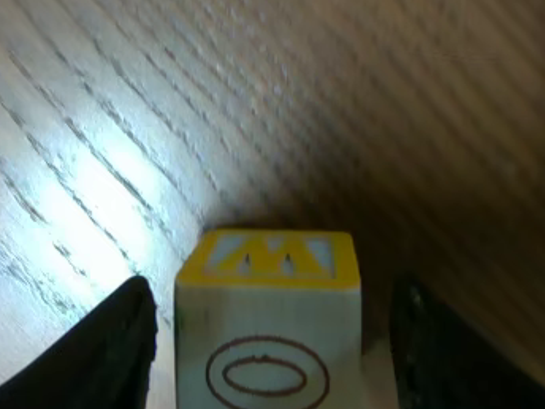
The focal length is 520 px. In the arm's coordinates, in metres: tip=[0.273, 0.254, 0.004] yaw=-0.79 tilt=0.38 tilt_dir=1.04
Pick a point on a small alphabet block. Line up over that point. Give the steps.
Small alphabet block: pixel (270, 328)
Where the gripper would land: (262, 319)
Gap right in the picture ~ 0.004 m
Gap up in the picture ~ 0.005 m
Picture right, in the arm's axes = (cos(yaw), sin(yaw)) = (cos(-0.79), sin(-0.79)) = (0.704, -0.710)
Picture up, in the arm's axes = (-sin(yaw), cos(yaw)) = (0.710, 0.704)
Move = gap right * picture right + gap up * picture up = 0.004 * (0.704, -0.710) + 0.005 * (0.710, 0.704) = (0.006, 0.001) m
Goal = tip + move = (0.273, 0.254) + (0.006, 0.001) = (0.279, 0.255) m
Distance to move = sqrt(0.006**2 + 0.001**2) = 0.006 m
Lined up to begin with (within 0.02 m)? 0.006 < 0.02, so yes
